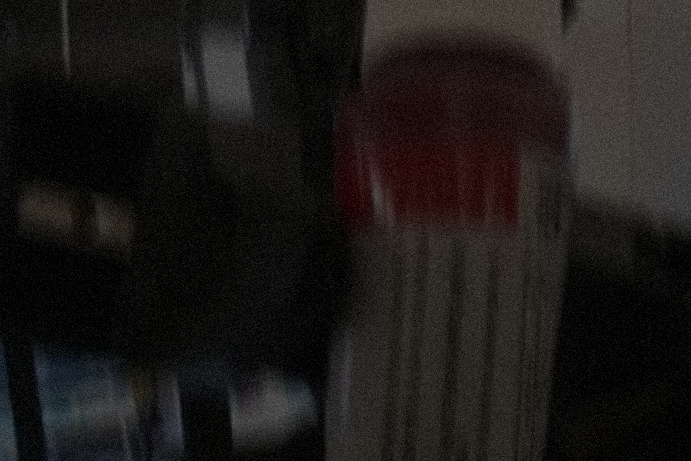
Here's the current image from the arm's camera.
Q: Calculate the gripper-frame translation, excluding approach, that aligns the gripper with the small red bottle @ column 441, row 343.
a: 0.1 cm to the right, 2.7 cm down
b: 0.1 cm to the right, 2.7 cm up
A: b
